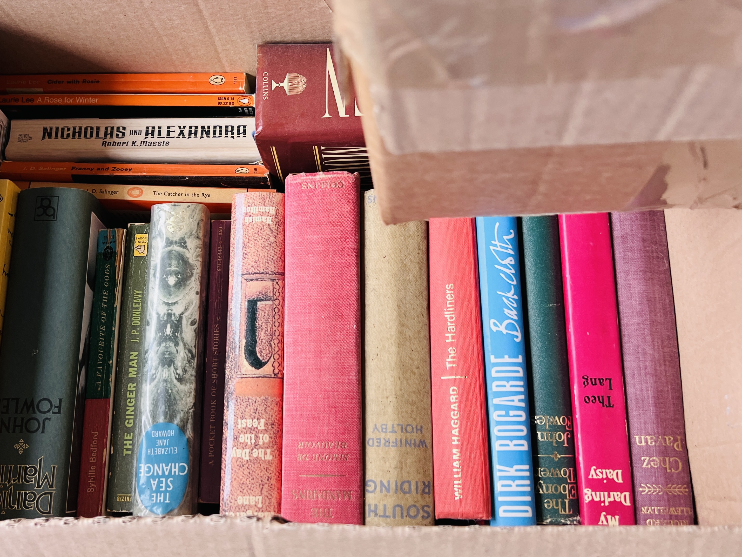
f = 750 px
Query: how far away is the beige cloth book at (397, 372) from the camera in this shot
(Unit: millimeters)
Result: 441 mm.
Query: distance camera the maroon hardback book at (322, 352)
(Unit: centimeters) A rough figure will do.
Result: 44 cm.
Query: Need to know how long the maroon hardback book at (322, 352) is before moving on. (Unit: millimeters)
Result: 206 mm.
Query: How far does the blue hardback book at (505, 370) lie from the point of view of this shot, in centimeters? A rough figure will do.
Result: 43 cm.
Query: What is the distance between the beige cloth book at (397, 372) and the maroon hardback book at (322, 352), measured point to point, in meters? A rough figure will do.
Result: 0.05 m.
